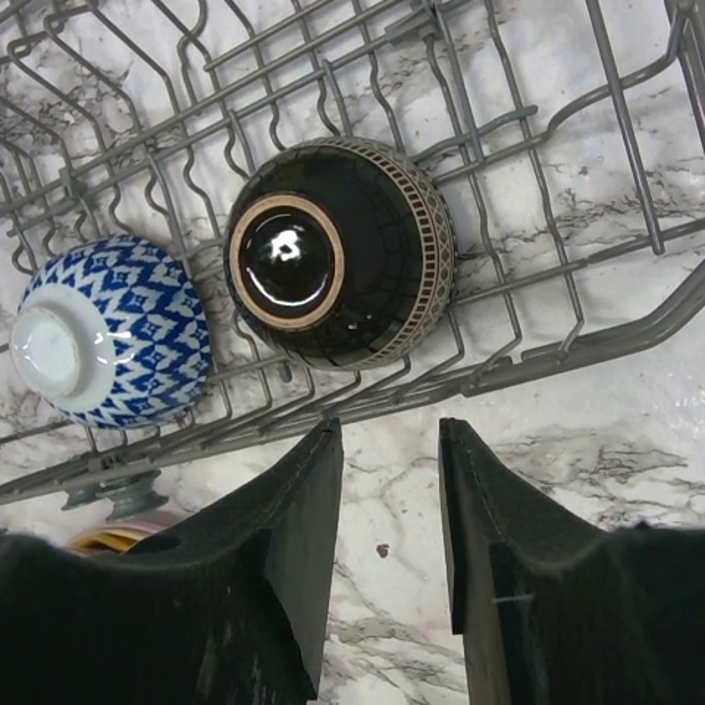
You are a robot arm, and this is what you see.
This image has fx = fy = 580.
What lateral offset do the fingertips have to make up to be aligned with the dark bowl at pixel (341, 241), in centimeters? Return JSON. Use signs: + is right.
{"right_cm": -2.3}
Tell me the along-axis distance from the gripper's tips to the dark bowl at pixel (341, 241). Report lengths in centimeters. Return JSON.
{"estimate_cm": 9.7}
